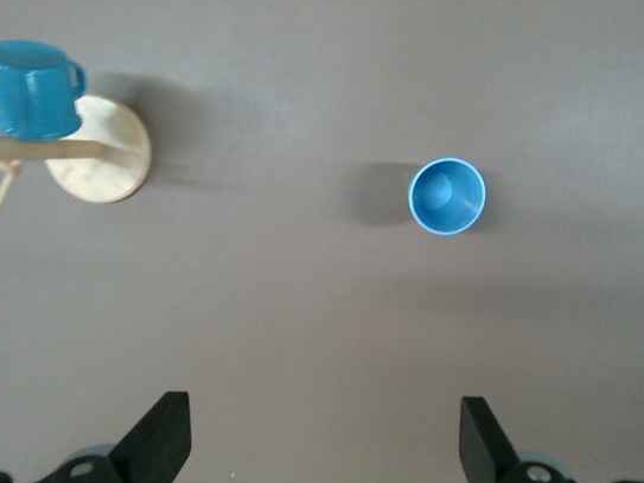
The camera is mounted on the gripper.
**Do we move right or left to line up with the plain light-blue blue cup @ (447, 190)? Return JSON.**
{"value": "right"}

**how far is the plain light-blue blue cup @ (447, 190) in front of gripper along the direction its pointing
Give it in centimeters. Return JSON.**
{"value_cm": 41.8}

